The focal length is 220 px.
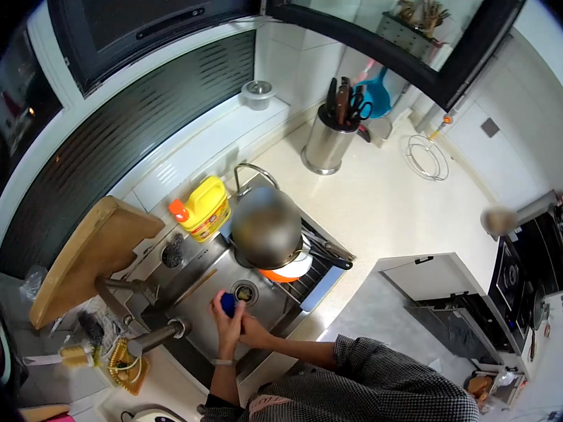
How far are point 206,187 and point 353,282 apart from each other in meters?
0.517

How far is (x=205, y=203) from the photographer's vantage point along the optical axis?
0.493 m

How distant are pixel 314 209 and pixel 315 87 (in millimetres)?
502

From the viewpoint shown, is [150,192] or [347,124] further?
[150,192]

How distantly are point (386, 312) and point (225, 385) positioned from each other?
4.628 feet

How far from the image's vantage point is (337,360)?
32.8cm

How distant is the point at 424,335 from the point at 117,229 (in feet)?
6.740

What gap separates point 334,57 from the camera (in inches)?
26.64

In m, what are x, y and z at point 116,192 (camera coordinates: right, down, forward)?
(-0.488, -0.062, 0.502)

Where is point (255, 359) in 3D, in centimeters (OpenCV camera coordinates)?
(-8.2, 44.3, 53.3)

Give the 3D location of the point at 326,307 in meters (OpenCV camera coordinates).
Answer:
(0.136, 0.293, 0.601)

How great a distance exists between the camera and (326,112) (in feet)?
1.915

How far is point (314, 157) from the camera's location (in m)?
0.772

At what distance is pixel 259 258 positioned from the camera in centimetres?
62.5

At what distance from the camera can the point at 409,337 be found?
1.300m

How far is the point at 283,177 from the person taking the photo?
0.766 m

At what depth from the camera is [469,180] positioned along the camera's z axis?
83.8cm

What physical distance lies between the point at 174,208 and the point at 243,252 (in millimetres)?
292

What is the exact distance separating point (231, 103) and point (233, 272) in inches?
24.64
